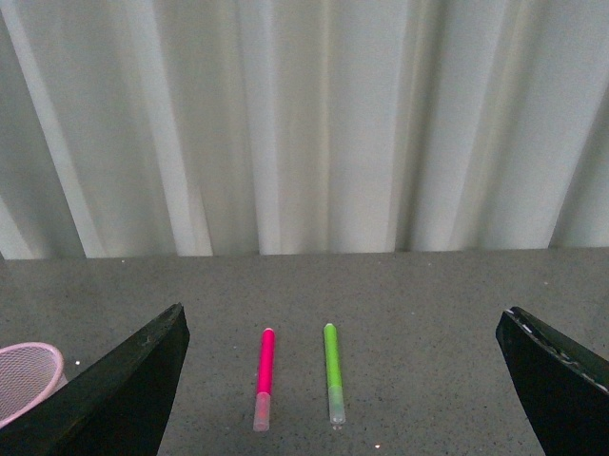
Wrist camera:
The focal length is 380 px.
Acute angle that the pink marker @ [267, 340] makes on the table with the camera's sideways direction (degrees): 89 degrees
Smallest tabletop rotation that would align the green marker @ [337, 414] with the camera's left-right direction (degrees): 90 degrees
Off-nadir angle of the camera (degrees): 62 degrees
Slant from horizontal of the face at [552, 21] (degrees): 85 degrees
